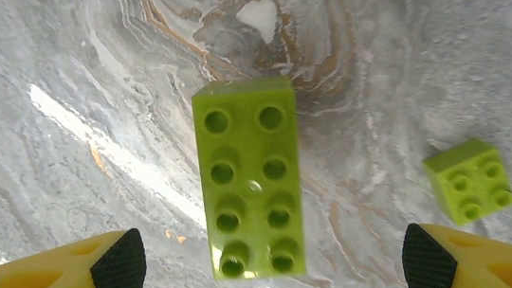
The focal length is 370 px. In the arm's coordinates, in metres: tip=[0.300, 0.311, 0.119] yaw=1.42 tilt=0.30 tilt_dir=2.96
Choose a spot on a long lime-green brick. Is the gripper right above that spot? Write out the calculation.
Long lime-green brick: pixel (248, 177)
Going straight down, the gripper lands at: (271, 207)
Gap right in the picture ≈ -0.007 m
Gap up in the picture ≈ 0.010 m
Picture right, in the arm's axes = (cos(yaw), sin(yaw)) = (cos(1.42), sin(1.42)) = (0.150, 0.989)
Picture up, in the arm's axes = (-sin(yaw), cos(yaw)) = (-0.989, 0.150)
Move = gap right × picture right + gap up × picture up = -0.007 × (0.150, 0.989) + 0.010 × (-0.989, 0.150) = (-0.011, -0.005) m
New position = tip + move = (0.300, 0.311) + (-0.011, -0.005) = (0.289, 0.306) m
Distance to move = √((-0.011)² + (-0.005)²) = 0.012 m
Lined up (within 0.02 m)? 0.012 < 0.02, so yes
